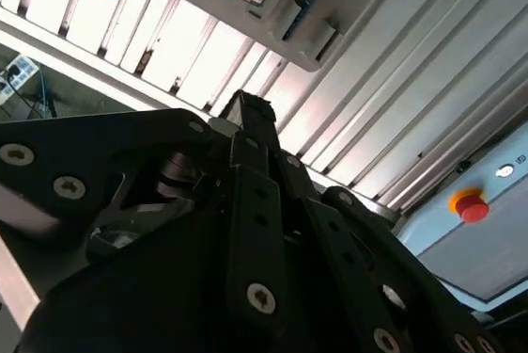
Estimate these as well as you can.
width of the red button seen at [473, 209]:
28 millimeters.
